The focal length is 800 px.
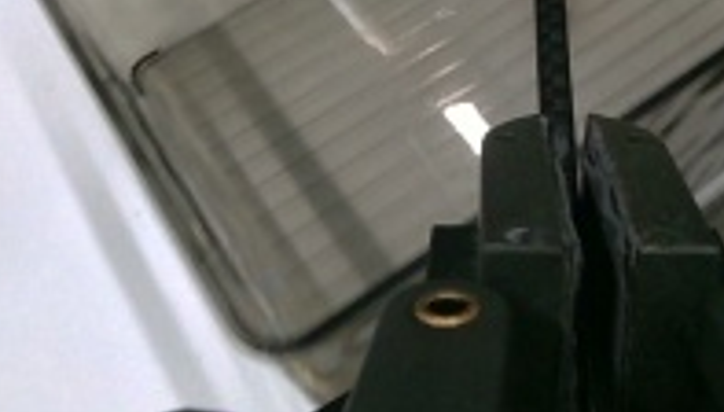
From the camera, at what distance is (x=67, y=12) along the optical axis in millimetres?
200

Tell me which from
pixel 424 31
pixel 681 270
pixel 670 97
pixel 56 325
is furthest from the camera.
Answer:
pixel 424 31

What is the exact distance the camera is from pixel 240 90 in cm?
27.0

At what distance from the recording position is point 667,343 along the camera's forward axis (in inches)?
2.87

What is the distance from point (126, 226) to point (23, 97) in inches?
2.67

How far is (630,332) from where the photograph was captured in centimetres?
7.4

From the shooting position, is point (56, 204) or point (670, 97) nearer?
point (670, 97)

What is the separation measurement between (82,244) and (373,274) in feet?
0.29

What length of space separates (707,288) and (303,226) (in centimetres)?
17.8

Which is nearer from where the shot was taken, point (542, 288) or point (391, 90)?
point (542, 288)

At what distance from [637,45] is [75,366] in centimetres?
19.2

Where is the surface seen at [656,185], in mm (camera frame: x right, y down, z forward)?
(31, -2, 82)

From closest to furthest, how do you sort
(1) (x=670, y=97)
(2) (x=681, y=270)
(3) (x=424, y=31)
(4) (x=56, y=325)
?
(2) (x=681, y=270) < (1) (x=670, y=97) < (4) (x=56, y=325) < (3) (x=424, y=31)

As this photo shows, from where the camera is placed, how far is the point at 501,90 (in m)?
0.25

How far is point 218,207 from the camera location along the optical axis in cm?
24.7

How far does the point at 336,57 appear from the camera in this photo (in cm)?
26.8

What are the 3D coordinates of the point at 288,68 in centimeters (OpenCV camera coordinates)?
(-2.4, -4.6, 27.0)

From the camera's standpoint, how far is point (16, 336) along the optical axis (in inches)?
9.60

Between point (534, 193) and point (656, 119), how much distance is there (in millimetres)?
87

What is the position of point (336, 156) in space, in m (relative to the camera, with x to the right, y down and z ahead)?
(-0.007, -0.016, 0.251)

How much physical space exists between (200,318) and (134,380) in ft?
0.07

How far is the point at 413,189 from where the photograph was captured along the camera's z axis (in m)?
0.24

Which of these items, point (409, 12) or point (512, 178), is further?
point (409, 12)
